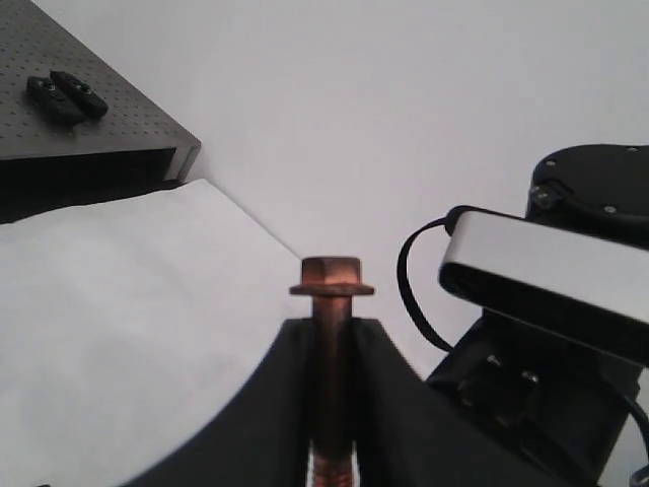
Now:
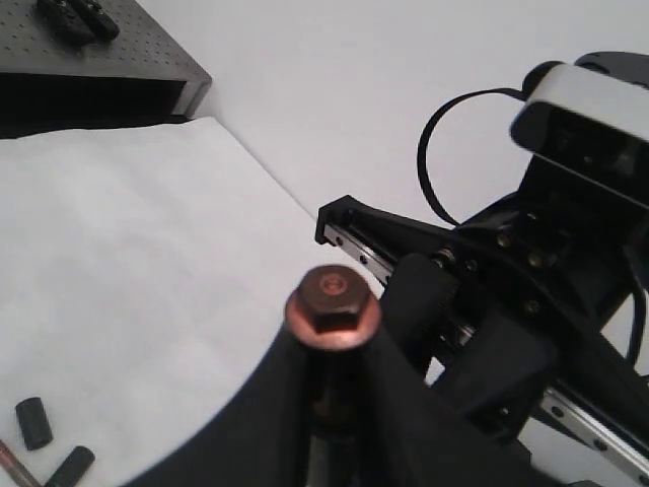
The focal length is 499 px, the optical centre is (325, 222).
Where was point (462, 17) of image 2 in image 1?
[433, 64]
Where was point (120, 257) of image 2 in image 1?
[120, 329]
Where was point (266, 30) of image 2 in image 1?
[248, 93]
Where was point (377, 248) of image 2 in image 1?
moved
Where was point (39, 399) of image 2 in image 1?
[48, 485]
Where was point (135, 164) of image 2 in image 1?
[131, 234]
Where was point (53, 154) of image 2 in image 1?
[49, 233]
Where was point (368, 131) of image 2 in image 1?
[356, 178]
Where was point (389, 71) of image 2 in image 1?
[370, 120]
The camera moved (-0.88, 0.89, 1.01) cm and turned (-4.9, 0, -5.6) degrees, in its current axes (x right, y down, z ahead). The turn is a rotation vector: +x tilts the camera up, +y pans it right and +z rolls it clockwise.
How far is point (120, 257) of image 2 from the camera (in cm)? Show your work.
Match in image 1: (120, 329)
Lens distortion: small
With the camera's turn undone = (120, 329) rotated by (4.9, 0, 5.6) degrees = (115, 265)
Shift in y = 265 - 257 = 8 px, too small to triangulate
Depth by eye: about 55.2 cm
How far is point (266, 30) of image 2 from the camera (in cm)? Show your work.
Match in image 1: (248, 93)
Lens distortion: small
With the camera's turn undone = (248, 93) rotated by (4.9, 0, 5.6) degrees = (261, 39)
Shift in y = 39 - 30 = 9 px, too small to triangulate
Depth by eye: about 81.9 cm
